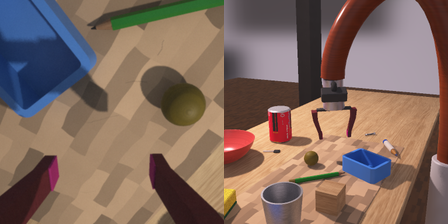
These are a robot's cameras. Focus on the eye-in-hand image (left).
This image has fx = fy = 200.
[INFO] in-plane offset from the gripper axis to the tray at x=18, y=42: Left 7.9 cm, up 9.0 cm.
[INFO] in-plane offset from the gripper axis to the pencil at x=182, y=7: Right 6.5 cm, up 11.8 cm.
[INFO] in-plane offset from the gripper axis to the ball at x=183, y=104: Right 6.5 cm, up 4.1 cm.
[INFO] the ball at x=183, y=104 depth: 16.7 cm.
